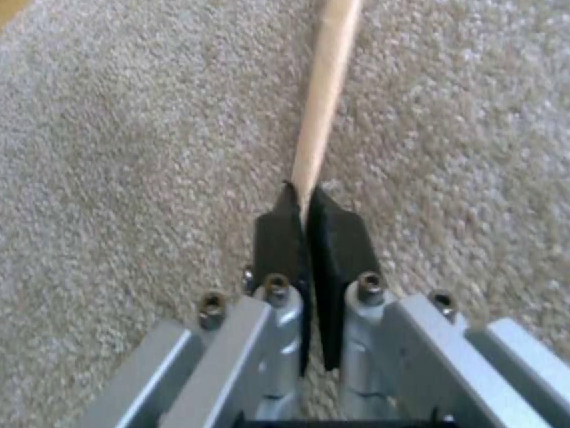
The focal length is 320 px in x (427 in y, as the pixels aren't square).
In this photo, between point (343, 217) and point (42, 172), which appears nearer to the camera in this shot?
point (343, 217)

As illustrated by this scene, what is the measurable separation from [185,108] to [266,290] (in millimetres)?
109

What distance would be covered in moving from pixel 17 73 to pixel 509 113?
29.0 cm

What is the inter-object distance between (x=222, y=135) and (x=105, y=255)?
0.07 metres

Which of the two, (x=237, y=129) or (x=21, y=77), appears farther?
(x=21, y=77)

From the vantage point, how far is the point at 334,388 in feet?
0.35

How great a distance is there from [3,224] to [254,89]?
0.15 m

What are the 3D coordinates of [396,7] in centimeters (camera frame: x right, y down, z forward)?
(5.2, -7.2, 15.1)

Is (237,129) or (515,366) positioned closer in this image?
(515,366)

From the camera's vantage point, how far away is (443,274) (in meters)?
0.11

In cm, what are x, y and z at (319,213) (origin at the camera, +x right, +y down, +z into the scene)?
(1.2, 0.0, 11.8)

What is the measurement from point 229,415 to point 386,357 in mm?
42

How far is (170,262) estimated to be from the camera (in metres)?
0.14

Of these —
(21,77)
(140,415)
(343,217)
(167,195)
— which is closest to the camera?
(140,415)

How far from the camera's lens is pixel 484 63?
0.13 meters

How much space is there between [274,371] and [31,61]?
0.806 ft

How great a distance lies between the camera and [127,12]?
212 mm

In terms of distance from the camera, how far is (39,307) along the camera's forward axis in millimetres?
149

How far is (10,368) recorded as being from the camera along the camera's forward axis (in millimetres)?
141

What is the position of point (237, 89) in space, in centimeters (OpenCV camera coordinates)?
(-2.5, -4.8, 16.6)

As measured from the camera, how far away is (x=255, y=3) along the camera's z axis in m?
0.18

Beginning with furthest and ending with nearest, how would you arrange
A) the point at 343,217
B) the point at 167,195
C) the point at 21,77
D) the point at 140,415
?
the point at 21,77
the point at 167,195
the point at 343,217
the point at 140,415

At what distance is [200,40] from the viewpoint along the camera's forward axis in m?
0.18
